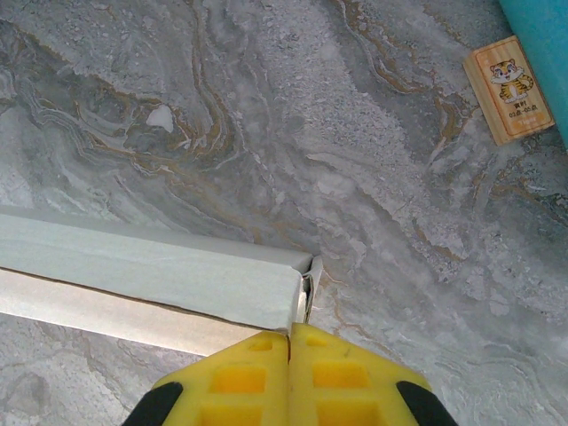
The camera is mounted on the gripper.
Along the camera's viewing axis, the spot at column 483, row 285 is 21.4 cm out.
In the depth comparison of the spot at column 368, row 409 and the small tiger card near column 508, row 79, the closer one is the spot at column 368, row 409.
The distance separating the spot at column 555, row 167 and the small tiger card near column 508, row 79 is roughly 6.2 cm.
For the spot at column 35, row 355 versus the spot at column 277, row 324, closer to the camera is the spot at column 277, row 324.
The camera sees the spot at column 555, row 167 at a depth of 21.4 cm.
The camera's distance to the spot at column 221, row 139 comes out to 24.2 cm.
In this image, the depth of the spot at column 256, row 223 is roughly 23.5 cm.
